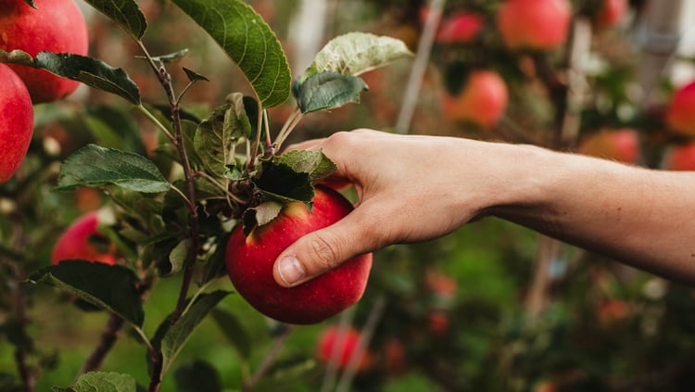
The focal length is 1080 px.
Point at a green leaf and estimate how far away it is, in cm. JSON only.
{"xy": [97, 286], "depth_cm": 59.2}
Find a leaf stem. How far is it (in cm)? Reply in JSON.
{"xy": [288, 127], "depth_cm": 59.7}
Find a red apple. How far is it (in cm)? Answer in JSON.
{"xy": [272, 243], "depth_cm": 57.4}
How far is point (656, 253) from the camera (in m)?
0.696
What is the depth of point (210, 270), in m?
0.612
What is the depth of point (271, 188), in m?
0.564
